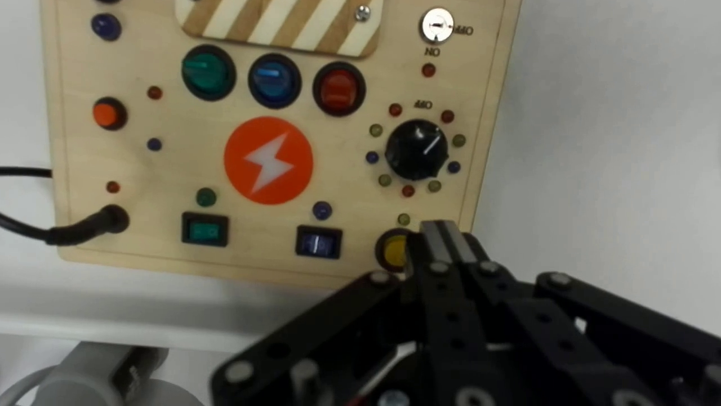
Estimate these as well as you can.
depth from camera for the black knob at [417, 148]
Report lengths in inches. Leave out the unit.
6.4

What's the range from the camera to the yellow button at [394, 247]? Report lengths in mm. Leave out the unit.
188

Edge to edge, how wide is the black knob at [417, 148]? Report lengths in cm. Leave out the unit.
2.5

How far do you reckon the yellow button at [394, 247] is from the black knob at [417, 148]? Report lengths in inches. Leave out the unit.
1.9

